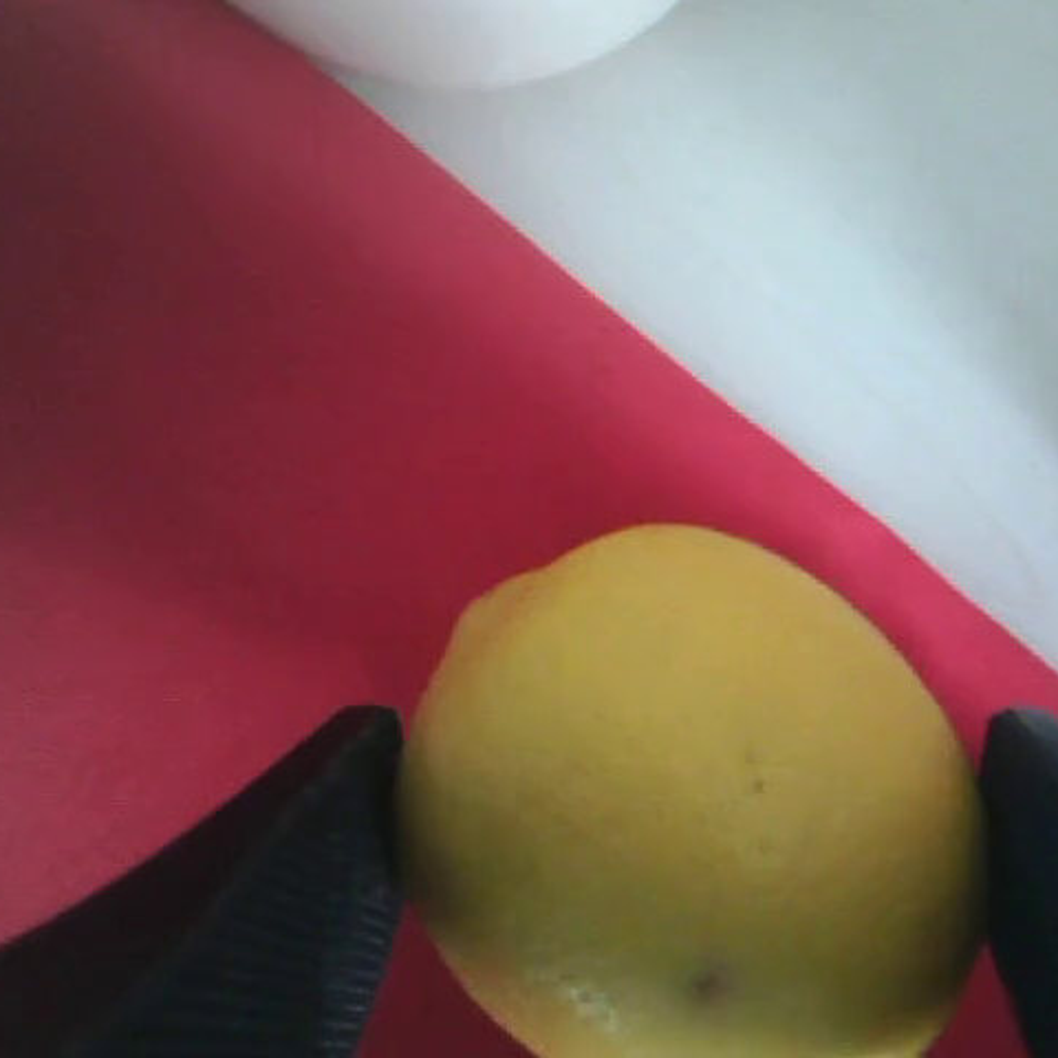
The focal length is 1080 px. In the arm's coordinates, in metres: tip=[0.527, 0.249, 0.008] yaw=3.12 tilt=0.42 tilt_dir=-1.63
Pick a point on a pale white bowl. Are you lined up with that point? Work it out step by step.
Pale white bowl: at (419, 42)
Going straight down, the gripper lands at: (700, 789)
Error right in the picture ~ -0.037 m
Error up in the picture ~ 0.091 m
Picture right, in the arm's axes = (cos(yaw), sin(yaw)) = (cos(3.12), sin(3.12)) = (-1.000, 0.022)
Picture up, in the arm's axes = (-sin(yaw), cos(yaw)) = (-0.022, -1.000)
Move = error right * picture right + error up * picture up = -0.037 * (-1.000, 0.022) + 0.091 * (-0.022, -1.000) = (0.035, -0.092) m
Goal = tip + move = (0.527, 0.249) + (0.035, -0.092) = (0.562, 0.157) m
Distance to move = sqrt(0.035**2 + (-0.092)**2) = 0.098 m
Lined up (within 0.02 m)? 0.098 >= 0.02, so no
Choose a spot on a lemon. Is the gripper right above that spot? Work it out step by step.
Lemon: at (688, 814)
Going straight down, the gripper lands at: (700, 789)
Error right in the picture ~ -0.002 m
Error up in the picture ~ 0.002 m
Picture right, in the arm's axes = (cos(yaw), sin(yaw)) = (cos(3.12), sin(3.12)) = (-1.000, 0.022)
Picture up, in the arm's axes = (-sin(yaw), cos(yaw)) = (-0.022, -1.000)
Move = error right * picture right + error up * picture up = -0.002 * (-1.000, 0.022) + 0.002 * (-0.022, -1.000) = (0.002, -0.002) m
Goal = tip + move = (0.527, 0.249) + (0.002, -0.002) = (0.529, 0.247) m
Distance to move = sqrt(0.002**2 + (-0.002)**2) = 0.003 m
Lined up (within 0.02 m)? 0.003 < 0.02, so yes
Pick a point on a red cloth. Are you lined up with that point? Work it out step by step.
Red cloth: at (303, 402)
Going straight down, the gripper lands at: (700, 789)
Error right in the picture ~ -0.053 m
Error up in the picture ~ 0.046 m
Picture right, in the arm's axes = (cos(yaw), sin(yaw)) = (cos(3.12), sin(3.12)) = (-1.000, 0.022)
Picture up, in the arm's axes = (-sin(yaw), cos(yaw)) = (-0.022, -1.000)
Move = error right * picture right + error up * picture up = -0.053 * (-1.000, 0.022) + 0.046 * (-0.022, -1.000) = (0.052, -0.047) m
Goal = tip + move = (0.527, 0.249) + (0.052, -0.047) = (0.579, 0.202) m
Distance to move = sqrt(0.052**2 + (-0.047)**2) = 0.070 m
Lined up (within 0.02 m)? 0.070 >= 0.02, so no
